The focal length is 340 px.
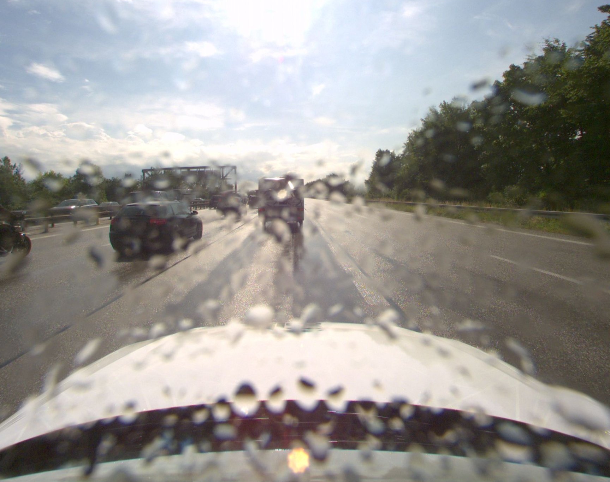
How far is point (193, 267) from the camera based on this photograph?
7326mm

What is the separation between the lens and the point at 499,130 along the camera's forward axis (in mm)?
21990

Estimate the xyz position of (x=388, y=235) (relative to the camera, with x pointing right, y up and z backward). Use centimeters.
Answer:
(299, 25, -1272)

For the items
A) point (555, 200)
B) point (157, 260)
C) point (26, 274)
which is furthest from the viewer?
point (555, 200)

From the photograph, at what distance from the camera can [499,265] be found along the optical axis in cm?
742

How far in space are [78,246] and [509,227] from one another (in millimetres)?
16941

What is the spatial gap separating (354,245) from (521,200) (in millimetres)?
14884

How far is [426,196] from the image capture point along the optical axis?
36.5 meters

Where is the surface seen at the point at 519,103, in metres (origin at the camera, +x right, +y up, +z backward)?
(11.91, 7.64, -18.88)

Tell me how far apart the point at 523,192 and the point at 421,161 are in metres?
14.4

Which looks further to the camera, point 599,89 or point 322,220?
point 322,220

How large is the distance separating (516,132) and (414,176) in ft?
76.4

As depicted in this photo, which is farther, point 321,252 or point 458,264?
point 321,252

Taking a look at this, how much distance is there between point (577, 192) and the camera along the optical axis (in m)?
17.4

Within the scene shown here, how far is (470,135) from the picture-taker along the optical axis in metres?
29.6

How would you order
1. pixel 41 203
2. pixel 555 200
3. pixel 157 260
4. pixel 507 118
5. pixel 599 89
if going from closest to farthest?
pixel 157 260 < pixel 599 89 < pixel 555 200 < pixel 507 118 < pixel 41 203

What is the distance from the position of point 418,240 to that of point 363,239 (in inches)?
68.4

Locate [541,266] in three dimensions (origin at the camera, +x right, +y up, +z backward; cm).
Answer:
(467, -46, -720)

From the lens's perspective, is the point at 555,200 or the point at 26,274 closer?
the point at 26,274

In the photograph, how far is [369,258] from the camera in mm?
8182

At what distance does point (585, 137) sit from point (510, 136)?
179 inches

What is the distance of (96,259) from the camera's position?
8.31 metres

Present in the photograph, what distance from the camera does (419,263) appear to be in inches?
305
